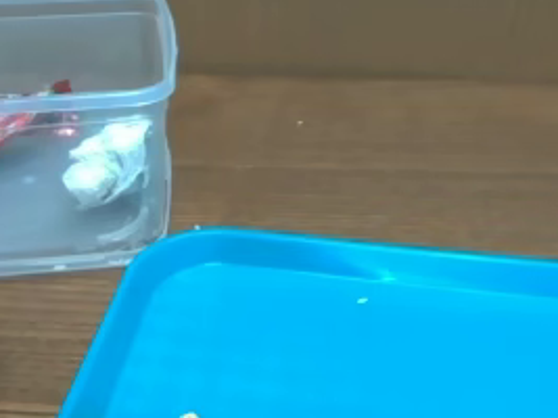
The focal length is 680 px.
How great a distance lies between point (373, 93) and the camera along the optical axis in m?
0.582

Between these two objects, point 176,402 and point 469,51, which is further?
point 469,51

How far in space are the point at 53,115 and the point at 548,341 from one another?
26.3cm

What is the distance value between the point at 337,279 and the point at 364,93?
253 millimetres

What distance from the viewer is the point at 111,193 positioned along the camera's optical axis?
357 mm

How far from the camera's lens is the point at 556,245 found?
411 mm

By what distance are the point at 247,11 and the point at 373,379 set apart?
1.218 feet

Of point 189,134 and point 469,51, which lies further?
point 469,51

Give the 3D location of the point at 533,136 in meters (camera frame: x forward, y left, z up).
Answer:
(0.524, -0.193, 0.055)

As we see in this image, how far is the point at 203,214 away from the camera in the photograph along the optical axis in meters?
0.424

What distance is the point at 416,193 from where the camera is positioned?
17.88 inches

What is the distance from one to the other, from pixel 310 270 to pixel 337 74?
287mm

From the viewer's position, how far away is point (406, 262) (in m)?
0.372

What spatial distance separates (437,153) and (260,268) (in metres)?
0.189

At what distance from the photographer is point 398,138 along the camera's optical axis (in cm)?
51.5

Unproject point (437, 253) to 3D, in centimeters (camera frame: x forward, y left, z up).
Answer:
(37.2, -8.5, -2.4)

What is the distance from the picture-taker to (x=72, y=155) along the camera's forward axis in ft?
1.116

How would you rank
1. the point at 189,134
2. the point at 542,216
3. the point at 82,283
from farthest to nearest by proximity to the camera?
the point at 189,134
the point at 542,216
the point at 82,283

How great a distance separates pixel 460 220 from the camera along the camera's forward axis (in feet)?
1.412

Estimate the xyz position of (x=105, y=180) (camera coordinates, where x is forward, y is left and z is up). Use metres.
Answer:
(0.352, 0.091, 0.015)

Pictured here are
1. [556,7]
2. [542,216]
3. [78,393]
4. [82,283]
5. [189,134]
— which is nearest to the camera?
[78,393]

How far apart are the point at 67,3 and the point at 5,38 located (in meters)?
0.052

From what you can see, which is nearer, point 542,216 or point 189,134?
point 542,216
